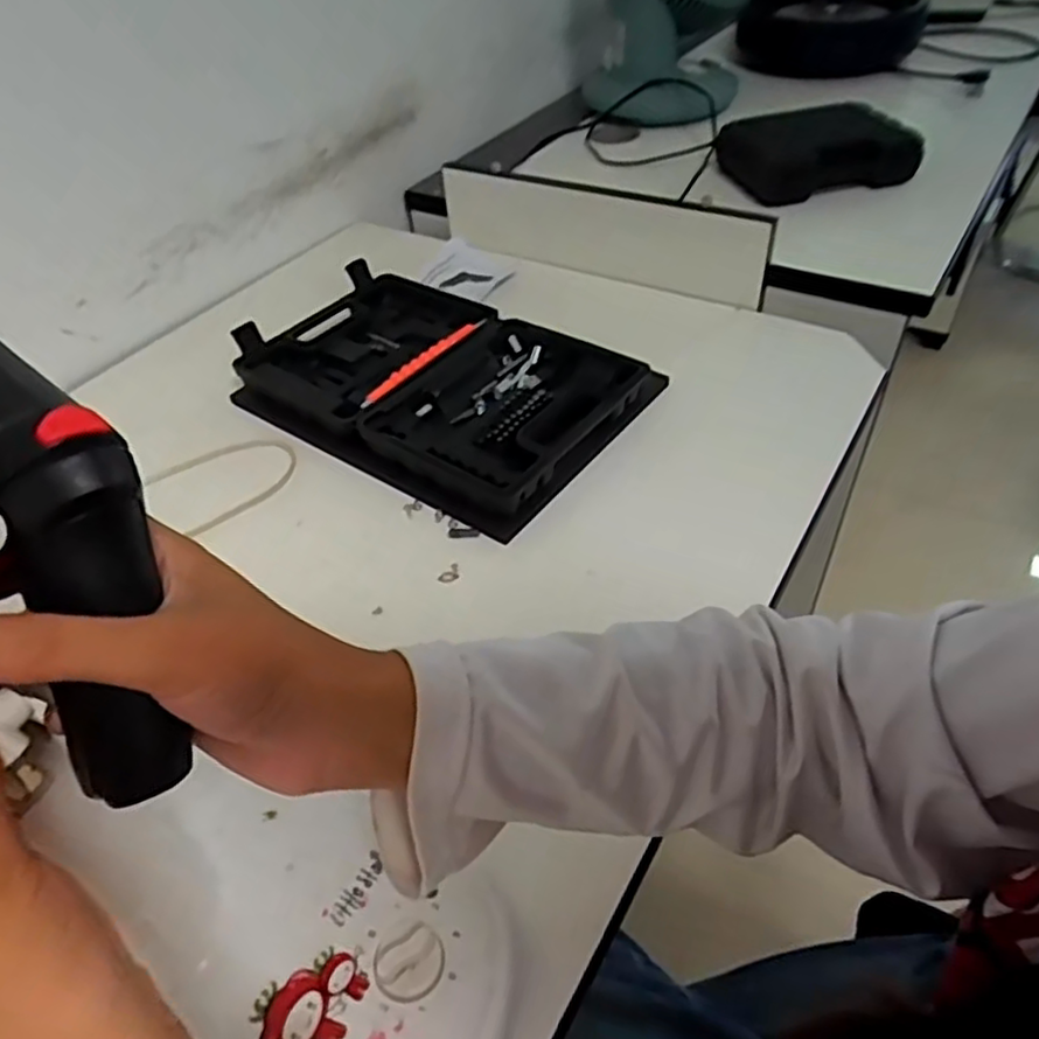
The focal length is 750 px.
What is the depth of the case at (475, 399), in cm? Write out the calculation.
Edge pixels: (240, 324), (561, 490)
Actual size ≈ 33.7 cm
Apparent size = √((561 - 240)² + (490 - 324)²) = 361 px
Distance = focal length · actual size / apparent size = 750 · 33.7 / 361 = 70.0 cm
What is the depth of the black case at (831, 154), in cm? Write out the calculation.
Edge pixels: (719, 169), (922, 136)
Actual size ≈ 27.4 cm
Apparent size = √((922 - 719)² + (169 - 136)²) = 206 px
Distance = focal length · actual size / apparent size = 750 · 27.4 / 206 = 99.8 cm
